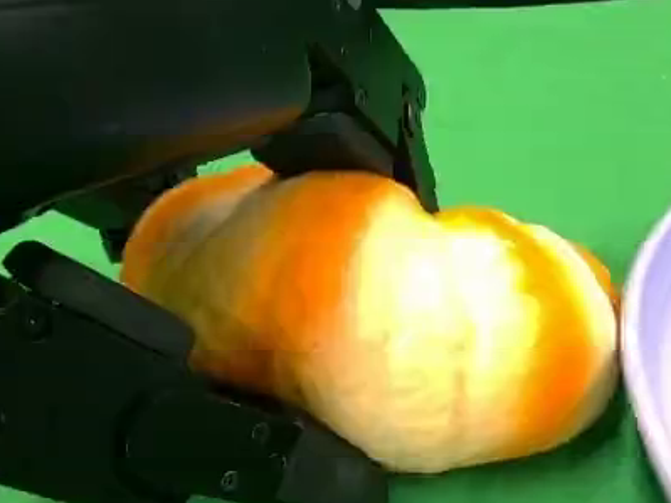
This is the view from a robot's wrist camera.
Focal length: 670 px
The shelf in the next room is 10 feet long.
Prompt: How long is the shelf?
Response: 10 feet long

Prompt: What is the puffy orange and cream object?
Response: It looks like a bread roll or croissant, possibly a toy one.

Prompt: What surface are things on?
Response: They are on a plain, bright green surface.

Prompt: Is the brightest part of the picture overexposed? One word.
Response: Yes

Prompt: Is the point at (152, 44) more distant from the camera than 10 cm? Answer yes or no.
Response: no

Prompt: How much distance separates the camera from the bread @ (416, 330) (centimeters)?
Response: 11.1 cm

